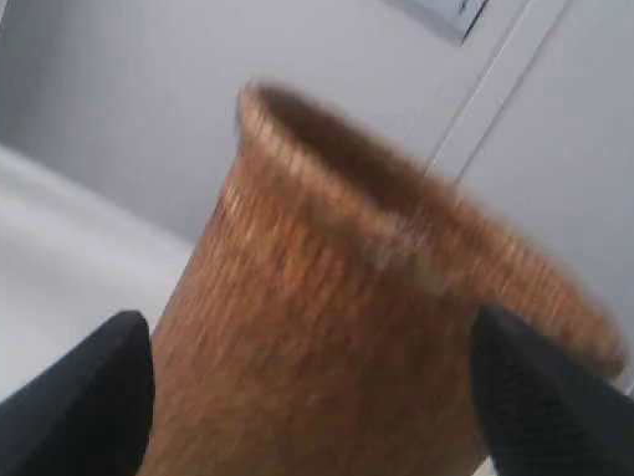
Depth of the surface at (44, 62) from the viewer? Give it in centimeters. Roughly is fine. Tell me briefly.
Close to 93cm.
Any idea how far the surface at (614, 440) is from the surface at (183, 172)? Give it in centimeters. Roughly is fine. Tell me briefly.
approx 97cm
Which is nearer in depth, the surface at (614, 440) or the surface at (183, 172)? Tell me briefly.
The surface at (614, 440) is closest.
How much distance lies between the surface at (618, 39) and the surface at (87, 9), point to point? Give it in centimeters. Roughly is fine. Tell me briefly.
Approximately 84cm.
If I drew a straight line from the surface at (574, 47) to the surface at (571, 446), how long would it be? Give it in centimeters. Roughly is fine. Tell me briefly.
About 105cm apart.
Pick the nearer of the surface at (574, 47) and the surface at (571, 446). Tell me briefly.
The surface at (571, 446), it seems.
